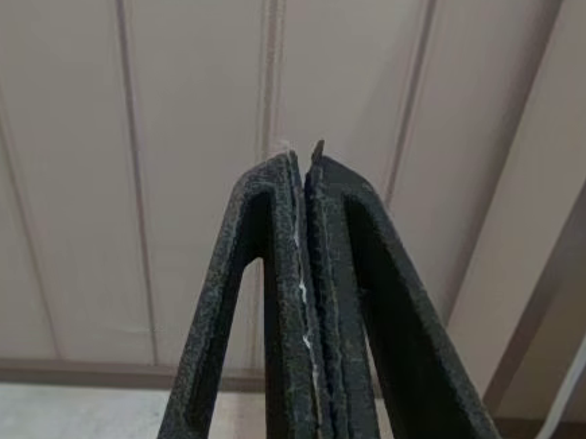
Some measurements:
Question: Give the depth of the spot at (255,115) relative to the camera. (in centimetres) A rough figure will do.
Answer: about 82 cm

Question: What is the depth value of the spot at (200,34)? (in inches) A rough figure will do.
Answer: about 30 in

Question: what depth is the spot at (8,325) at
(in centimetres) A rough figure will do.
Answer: about 113 cm

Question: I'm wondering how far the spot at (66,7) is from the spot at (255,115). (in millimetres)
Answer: about 198 mm

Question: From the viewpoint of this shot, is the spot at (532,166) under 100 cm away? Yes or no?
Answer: yes

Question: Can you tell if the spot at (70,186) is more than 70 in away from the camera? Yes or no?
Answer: no

